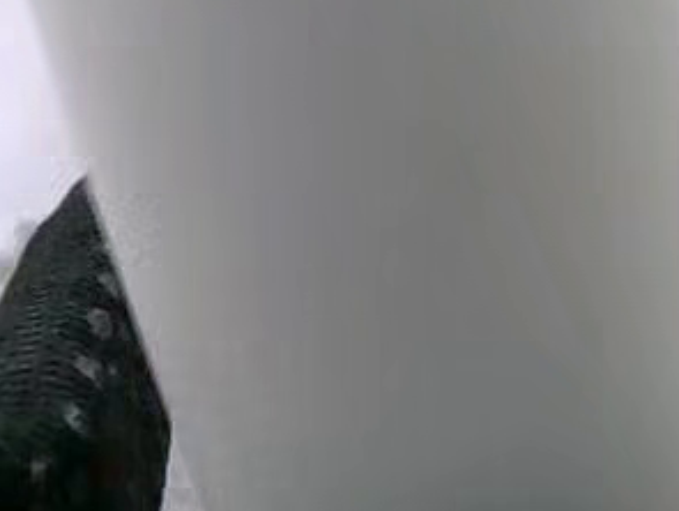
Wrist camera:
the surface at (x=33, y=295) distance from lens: 2.8in
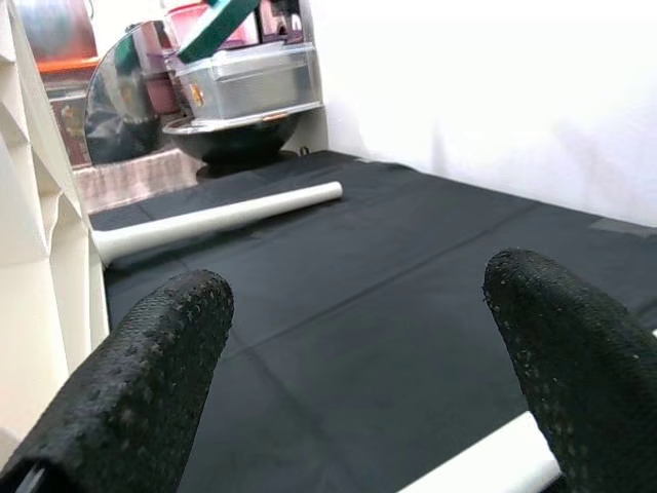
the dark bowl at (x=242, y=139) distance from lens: 40.0in
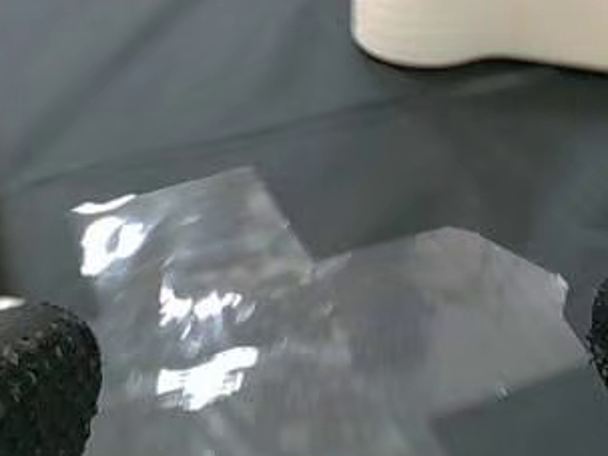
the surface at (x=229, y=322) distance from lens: 7.8in
